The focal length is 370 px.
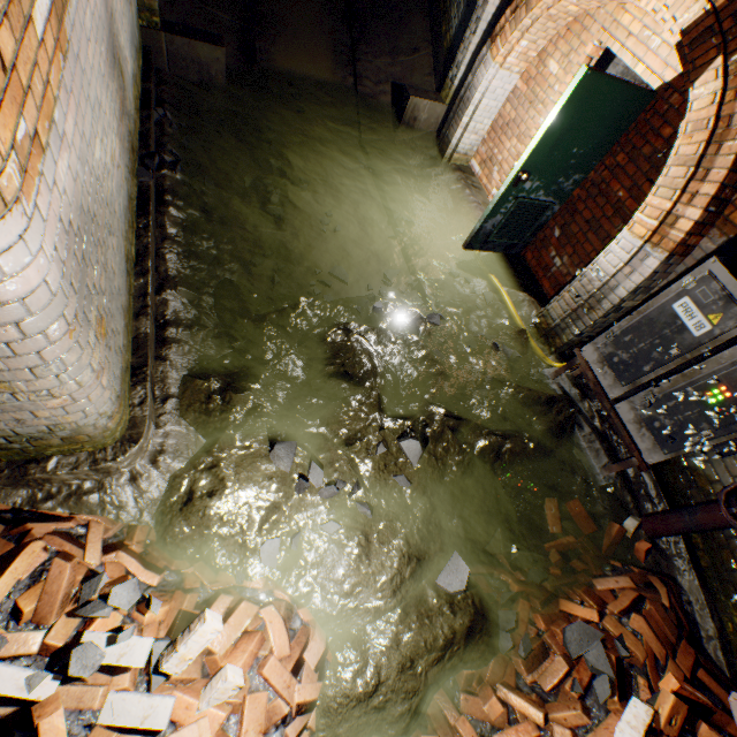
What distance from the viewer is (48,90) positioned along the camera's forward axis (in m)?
1.33

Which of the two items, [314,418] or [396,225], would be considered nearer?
[314,418]

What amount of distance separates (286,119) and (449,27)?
3.25m

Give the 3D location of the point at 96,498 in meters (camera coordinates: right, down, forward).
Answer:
(-1.71, 0.81, 2.31)

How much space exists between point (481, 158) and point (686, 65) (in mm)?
3086

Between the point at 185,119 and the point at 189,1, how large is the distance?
206cm

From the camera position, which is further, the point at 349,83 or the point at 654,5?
the point at 349,83

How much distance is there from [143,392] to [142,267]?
1127mm

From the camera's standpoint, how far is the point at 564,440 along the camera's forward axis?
3848 millimetres

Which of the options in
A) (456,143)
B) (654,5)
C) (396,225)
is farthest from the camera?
(456,143)

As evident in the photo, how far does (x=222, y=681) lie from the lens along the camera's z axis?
1.98m

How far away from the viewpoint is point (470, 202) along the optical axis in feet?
18.6

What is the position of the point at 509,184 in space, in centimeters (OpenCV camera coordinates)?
(159, -207, 416)

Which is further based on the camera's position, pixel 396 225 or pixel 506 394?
pixel 396 225

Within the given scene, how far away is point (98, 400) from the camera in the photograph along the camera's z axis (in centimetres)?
188

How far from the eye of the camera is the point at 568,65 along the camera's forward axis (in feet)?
14.7

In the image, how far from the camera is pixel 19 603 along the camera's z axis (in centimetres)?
179

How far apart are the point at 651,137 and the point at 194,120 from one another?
17.4ft

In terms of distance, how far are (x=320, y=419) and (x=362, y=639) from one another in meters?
1.58

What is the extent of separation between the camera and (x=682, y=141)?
10.1ft

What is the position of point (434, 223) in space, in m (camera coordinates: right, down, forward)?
(1.00, -2.17, 5.54)

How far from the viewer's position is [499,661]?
2.69 meters

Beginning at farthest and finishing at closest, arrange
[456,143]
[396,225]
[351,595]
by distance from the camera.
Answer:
[456,143]
[396,225]
[351,595]
